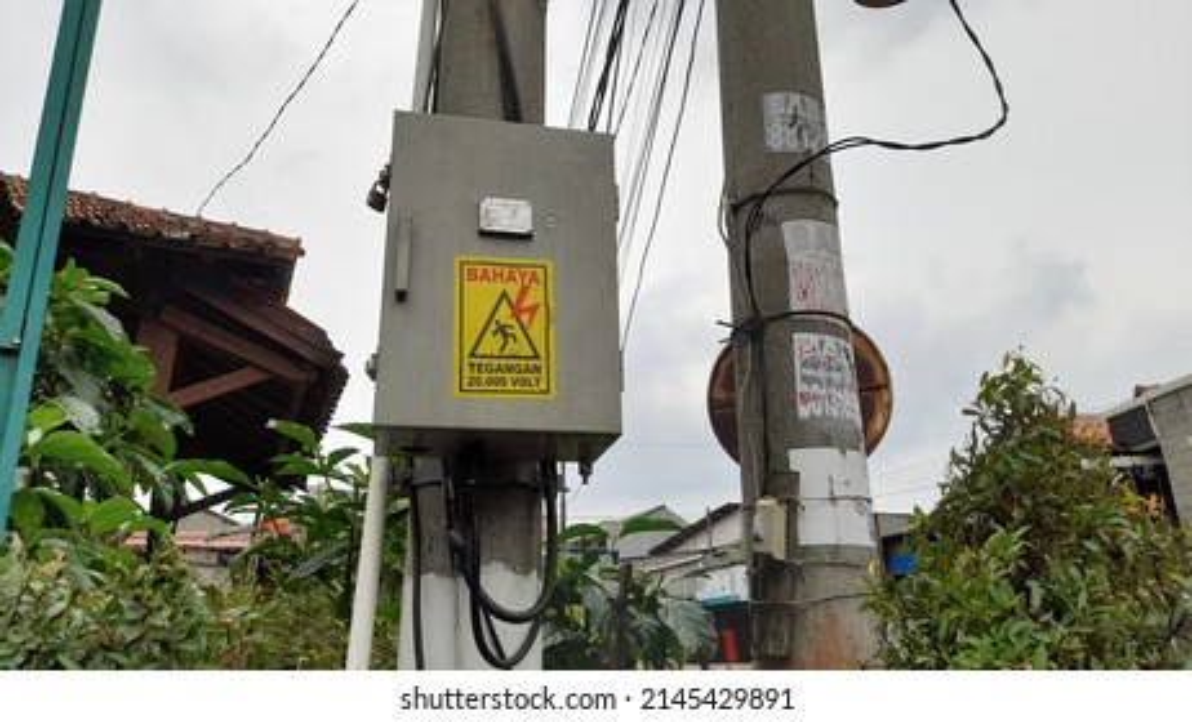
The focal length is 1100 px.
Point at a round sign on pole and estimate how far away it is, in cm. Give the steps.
Position in the image: (865, 382)
Edges: (708, 403), (891, 388)
Size in the image = sqrt((891 - 708)^2 + (403 - 388)^2) = 184 px
Actual size: about 58.8 cm
Distance = focal length * actual size / size in the image = 1100 * 58.8 / 184 = 351.5 cm
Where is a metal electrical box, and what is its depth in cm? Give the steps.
Position in the image: (499, 292)
Edges: (496, 122), (504, 457)
Size in the image = sqrt((504 - 496)^2 + (457 - 122)^2) = 335 px
Actual size: about 72.0 cm
Distance = focal length * actual size / size in the image = 1100 * 72.0 / 335 = 236.4 cm
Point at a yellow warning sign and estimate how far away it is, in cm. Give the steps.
Position in the image: (504, 328)
Edges: (501, 259), (504, 395)
Size in the image = sqrt((504 - 501)^2 + (395 - 259)^2) = 136 px
Actual size: about 29.1 cm
Distance = focal length * actual size / size in the image = 1100 * 29.1 / 136 = 235.4 cm
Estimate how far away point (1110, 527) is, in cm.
221.3
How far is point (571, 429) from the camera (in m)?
2.296
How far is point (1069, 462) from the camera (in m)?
2.296
